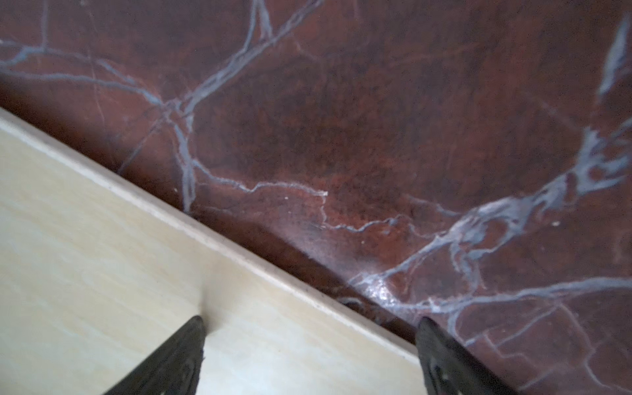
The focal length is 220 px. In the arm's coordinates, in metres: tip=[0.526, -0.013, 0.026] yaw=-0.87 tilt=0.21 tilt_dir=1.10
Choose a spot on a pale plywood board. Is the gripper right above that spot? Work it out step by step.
Pale plywood board: pixel (113, 266)
Spot straight below the gripper: (313, 299)
Offset right in the image ≈ -0.096 m
Offset up in the image ≈ 0.015 m
Image right, in the arm's axes = (cos(yaw), sin(yaw)) = (cos(-0.87), sin(-0.87)) = (0.645, -0.764)
Image up, in the arm's axes = (-sin(yaw), cos(yaw)) = (0.764, 0.645)
Move = offset right · image right + offset up · image up = -0.096 · (0.645, -0.764) + 0.015 · (0.764, 0.645) = (-0.050, 0.083) m
Target = tip + move = (0.526, -0.013) + (-0.050, 0.083) = (0.476, 0.070) m
Distance to move = √((-0.050)² + 0.083²) = 0.097 m
Lined up (within 0.02 m)? 0.097 ≥ 0.02, so no
